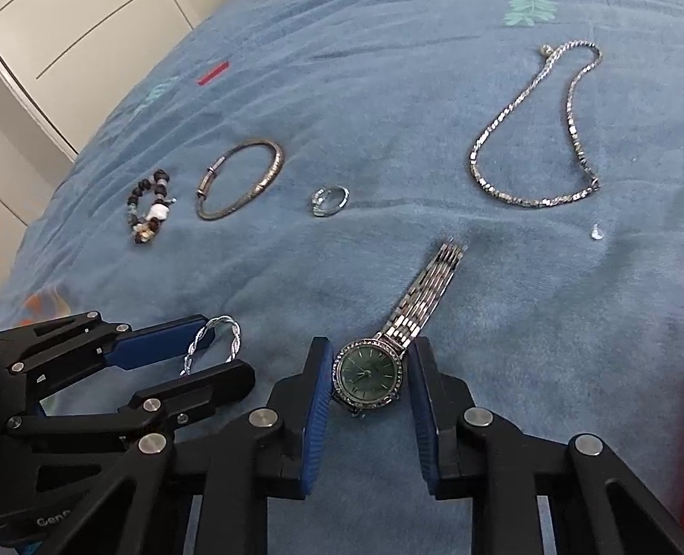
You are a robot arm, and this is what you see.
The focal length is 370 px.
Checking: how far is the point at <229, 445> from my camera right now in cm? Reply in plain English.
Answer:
It's 7.1 cm away.
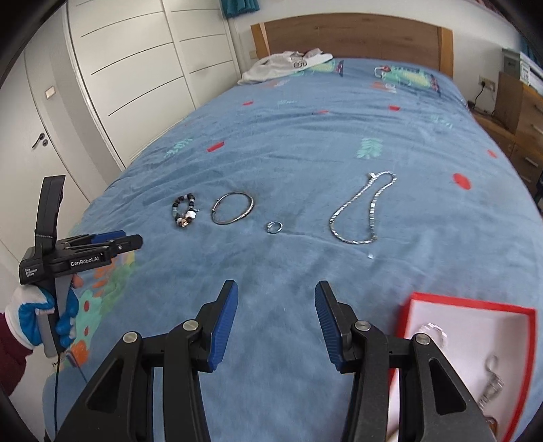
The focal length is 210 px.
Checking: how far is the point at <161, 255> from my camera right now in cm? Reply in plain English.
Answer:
It's 28.9 cm away.
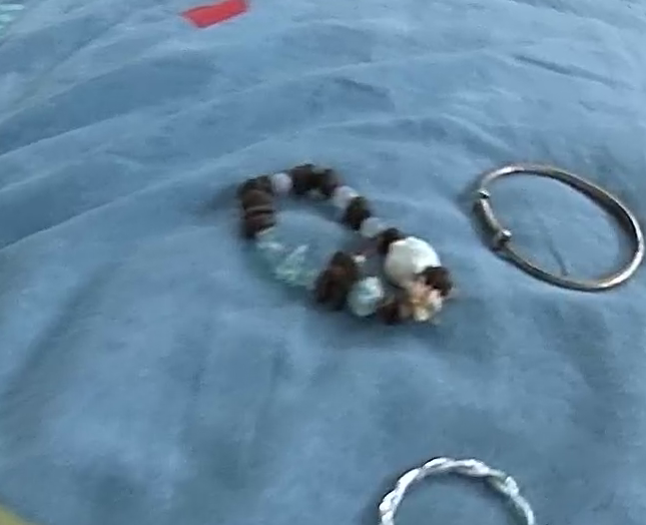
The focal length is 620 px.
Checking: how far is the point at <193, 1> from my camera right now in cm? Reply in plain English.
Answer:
It's 35.9 cm away.
